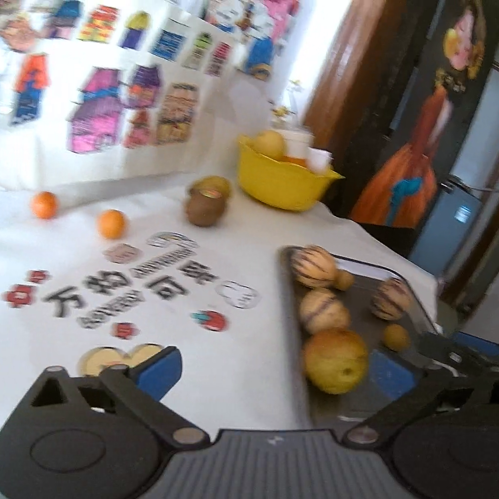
Q: Compared to the kiwi, does the metal tray located at (x=365, y=323) lie to the left or the right in this wrist-camera image?
A: right
Q: Suppose the yellow bowl located at (x=283, y=179) doesn't move. Would the large yellow pear have to travel farther from the camera or closer to the camera to reach it?
A: farther
Q: Tell me whether the kiwi has to head closer to the camera or farther from the camera to reach the large yellow pear.
A: closer
Q: In this image, would the kiwi be right or left of the large yellow pear?
A: left
Q: Based on the image, is the kiwi less than 10 centimetres across? True or false?
A: true
Q: With respect to the large yellow pear, does the kiwi appear down or up in the frame?
A: up
